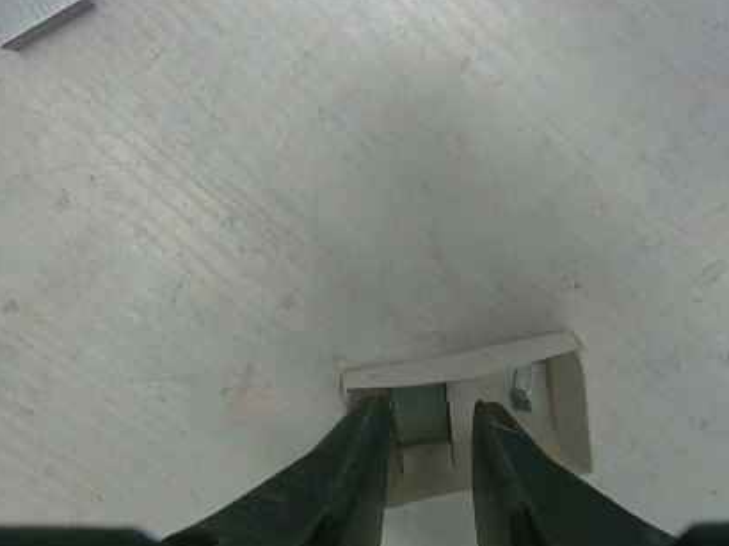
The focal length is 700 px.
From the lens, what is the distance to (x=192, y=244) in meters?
0.154

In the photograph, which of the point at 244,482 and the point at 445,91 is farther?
the point at 244,482

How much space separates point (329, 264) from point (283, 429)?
4.1 cm

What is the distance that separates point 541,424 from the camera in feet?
0.528

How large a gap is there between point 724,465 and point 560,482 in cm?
9.4

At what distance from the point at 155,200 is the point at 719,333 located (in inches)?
5.06

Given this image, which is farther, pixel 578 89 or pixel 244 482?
pixel 244 482

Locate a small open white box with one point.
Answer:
(562, 413)

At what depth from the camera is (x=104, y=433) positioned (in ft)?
0.545

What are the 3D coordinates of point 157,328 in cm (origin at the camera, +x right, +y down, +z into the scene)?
(-4.5, 1.2, 15.9)

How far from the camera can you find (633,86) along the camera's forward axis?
0.142 meters

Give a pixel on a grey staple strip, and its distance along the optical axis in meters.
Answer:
(422,413), 0.160 meters

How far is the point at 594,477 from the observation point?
0.164 m

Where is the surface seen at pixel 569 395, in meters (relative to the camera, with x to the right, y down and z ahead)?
(0.048, 0.028, 0.157)

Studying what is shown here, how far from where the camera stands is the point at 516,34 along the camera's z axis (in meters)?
0.141

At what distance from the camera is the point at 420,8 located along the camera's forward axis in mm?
141

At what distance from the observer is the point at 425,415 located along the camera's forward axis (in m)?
0.160

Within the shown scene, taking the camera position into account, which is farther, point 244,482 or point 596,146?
point 244,482

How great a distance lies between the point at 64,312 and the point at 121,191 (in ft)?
0.099
